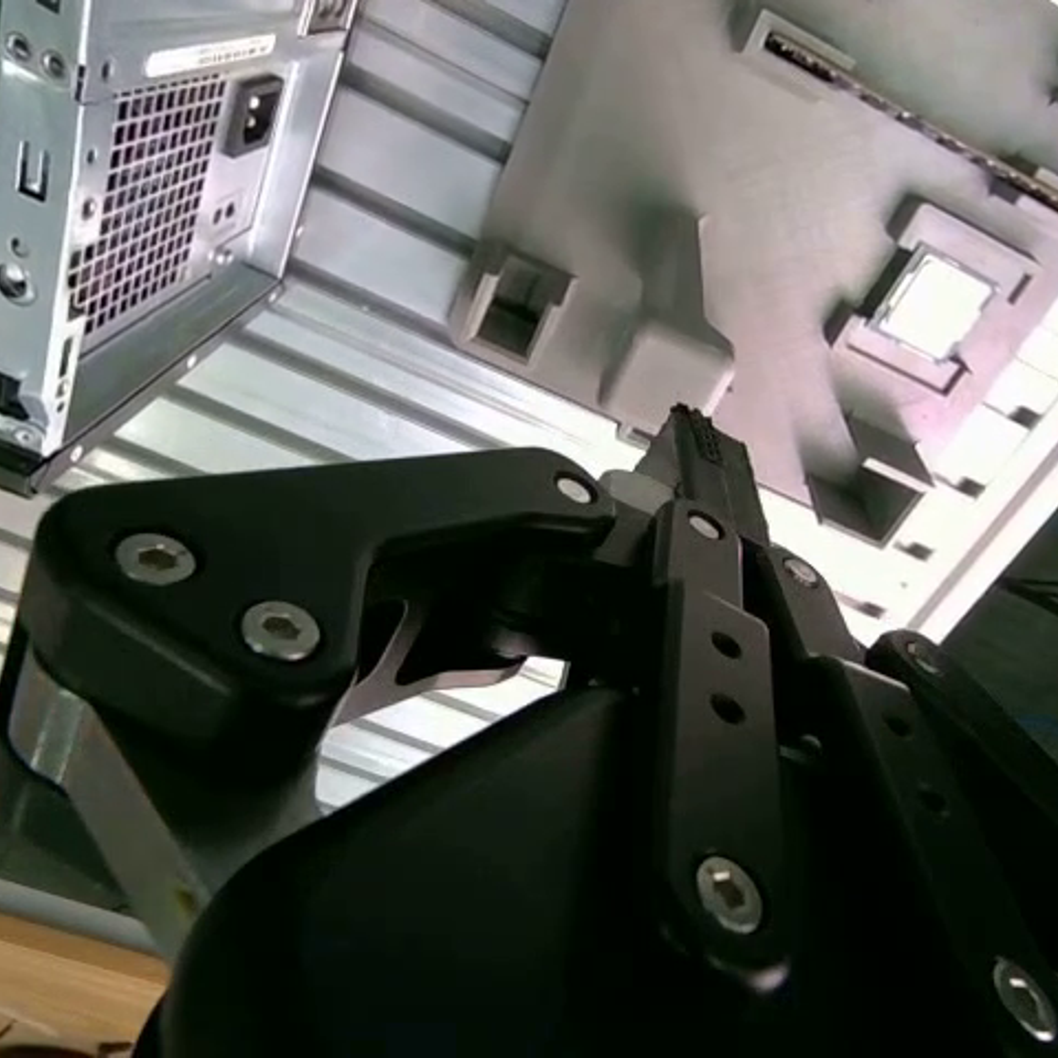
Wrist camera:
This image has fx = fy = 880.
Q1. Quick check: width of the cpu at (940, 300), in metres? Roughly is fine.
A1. I'd estimate 0.04 m.

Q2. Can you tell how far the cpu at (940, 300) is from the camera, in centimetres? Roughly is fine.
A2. Close to 34 cm.

